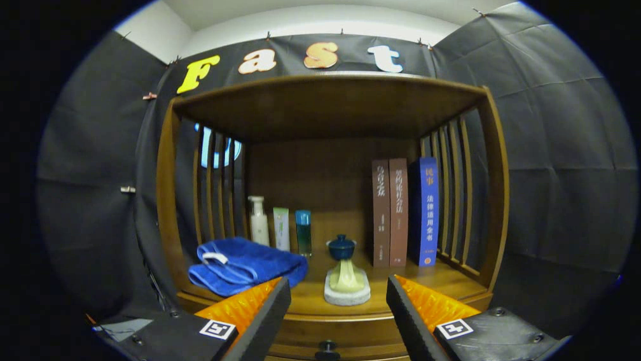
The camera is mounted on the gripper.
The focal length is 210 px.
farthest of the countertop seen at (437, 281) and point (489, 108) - The countertop seen at (437, 281).
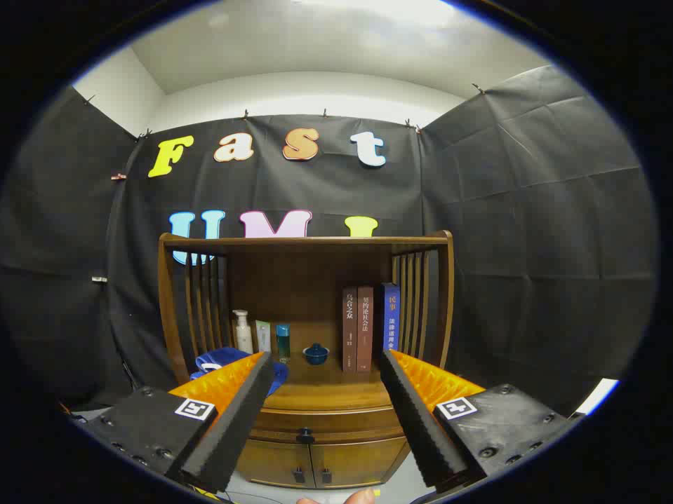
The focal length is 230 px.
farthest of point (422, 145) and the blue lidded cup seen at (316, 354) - Point (422, 145).
